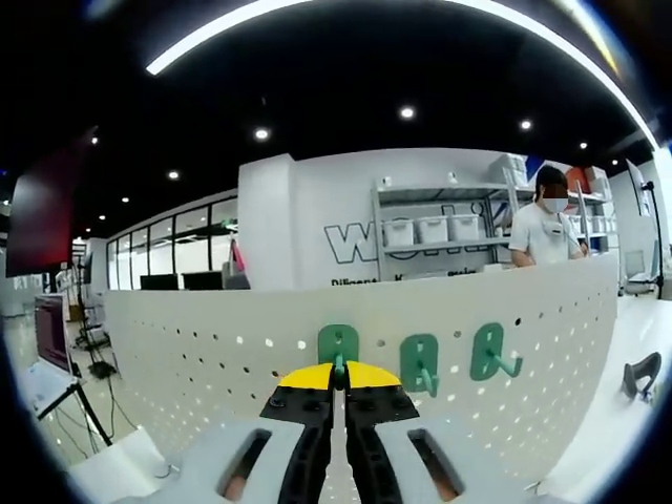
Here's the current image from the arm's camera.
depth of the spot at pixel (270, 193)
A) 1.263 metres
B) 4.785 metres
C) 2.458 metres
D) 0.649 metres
C) 2.458 metres
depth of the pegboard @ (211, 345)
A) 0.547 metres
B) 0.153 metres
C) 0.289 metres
B) 0.153 metres
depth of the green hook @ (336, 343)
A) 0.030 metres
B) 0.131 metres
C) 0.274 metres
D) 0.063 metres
B) 0.131 metres
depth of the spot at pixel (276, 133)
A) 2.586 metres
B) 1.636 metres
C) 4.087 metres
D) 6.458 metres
A) 2.586 metres
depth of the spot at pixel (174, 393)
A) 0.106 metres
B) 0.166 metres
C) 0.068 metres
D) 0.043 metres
B) 0.166 metres
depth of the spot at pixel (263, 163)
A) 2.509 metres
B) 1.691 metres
A) 2.509 metres
